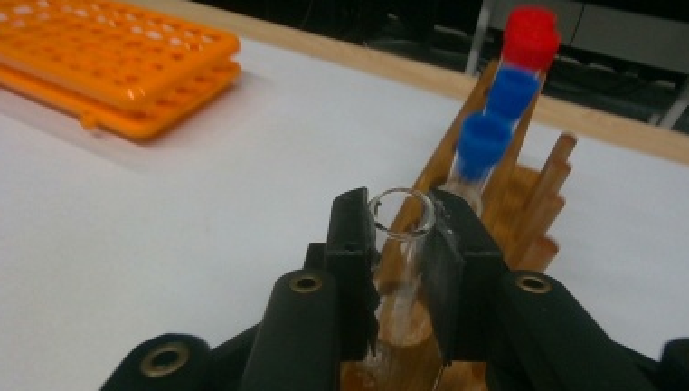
Comparing pixel (66, 145) and pixel (651, 104), the smaller distance from the camera belongs to pixel (66, 145).
Pixel (632, 66) and pixel (313, 73) sit about 193.9 centimeters from each other.
Seen from the camera, pixel (362, 89) lies at a depth of 38.4 centimeters.
From the viewpoint of this photo, pixel (357, 236) is 8.0 centimeters away.
Between pixel (313, 73) and pixel (632, 66), the one that comes first in depth is pixel (313, 73).
Measured in 3D, the distance from pixel (651, 104) to pixel (66, 145) is 204.2 centimeters.
Along the camera's viewing axis, pixel (351, 29) is 182.5 centimeters out.
